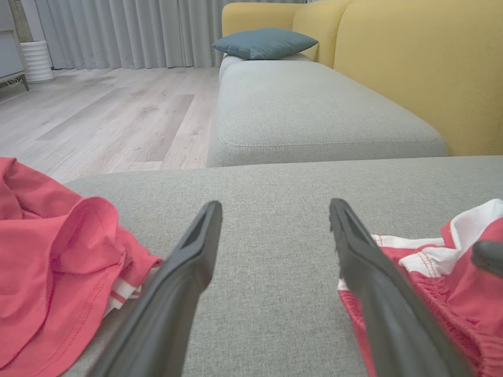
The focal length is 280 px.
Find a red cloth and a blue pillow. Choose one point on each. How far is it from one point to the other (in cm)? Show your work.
Red cloth: at (22, 251), depth ≈ 20.2 cm
Blue pillow: at (270, 43), depth ≈ 153.7 cm
Difference across the image ≈ 85.3 cm
Depth difference = 153.7 - 20.2 = 133.5 cm
Distance = √(difference across the image² + depth difference²) = √(85.3² + 133.5²) = 158.4 cm
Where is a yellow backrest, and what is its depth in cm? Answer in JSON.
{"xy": [499, 54], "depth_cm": 54.8}
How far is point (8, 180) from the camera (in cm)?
23.4
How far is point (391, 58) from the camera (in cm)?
94.6
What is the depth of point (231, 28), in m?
2.53
